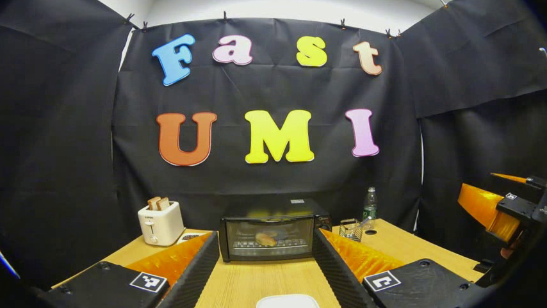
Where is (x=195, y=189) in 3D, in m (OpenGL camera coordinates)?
(-0.371, -0.197, -0.911)

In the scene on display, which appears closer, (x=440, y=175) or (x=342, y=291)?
(x=342, y=291)

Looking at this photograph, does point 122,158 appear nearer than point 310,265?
No

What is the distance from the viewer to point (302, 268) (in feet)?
1.680

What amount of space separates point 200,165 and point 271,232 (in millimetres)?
537

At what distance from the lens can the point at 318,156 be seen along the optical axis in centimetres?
98.6

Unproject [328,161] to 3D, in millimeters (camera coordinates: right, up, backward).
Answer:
(271, -41, -986)

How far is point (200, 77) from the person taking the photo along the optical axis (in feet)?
3.078

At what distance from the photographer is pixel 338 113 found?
1.007 meters

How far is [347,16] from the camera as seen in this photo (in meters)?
1.068

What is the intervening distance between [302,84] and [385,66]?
575mm

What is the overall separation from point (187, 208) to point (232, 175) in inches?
11.52

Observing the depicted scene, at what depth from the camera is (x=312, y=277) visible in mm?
458

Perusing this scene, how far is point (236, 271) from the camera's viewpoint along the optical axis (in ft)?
1.625

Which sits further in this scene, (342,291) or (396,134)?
(396,134)

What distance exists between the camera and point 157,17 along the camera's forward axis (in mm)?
922

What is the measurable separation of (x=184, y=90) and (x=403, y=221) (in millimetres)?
1488
